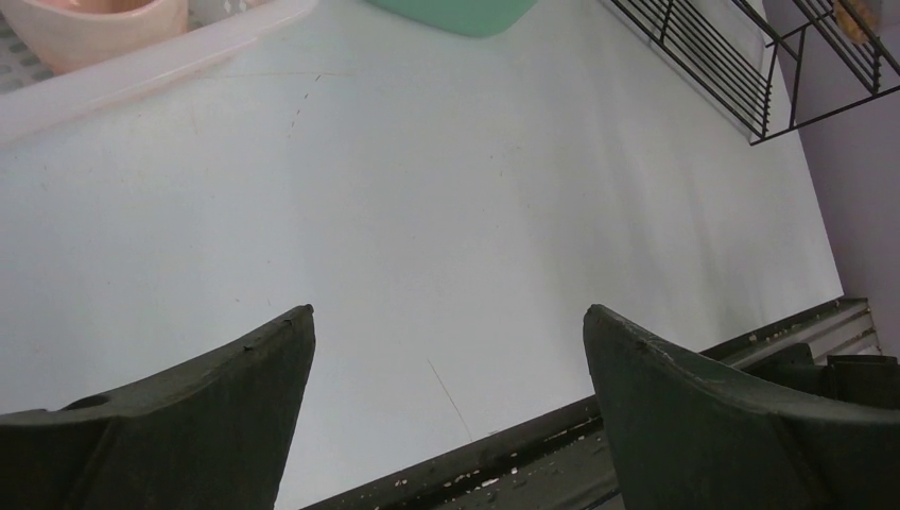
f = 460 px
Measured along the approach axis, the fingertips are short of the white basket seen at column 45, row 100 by 9 centimeters.
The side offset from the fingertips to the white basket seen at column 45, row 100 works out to 17 centimeters left.
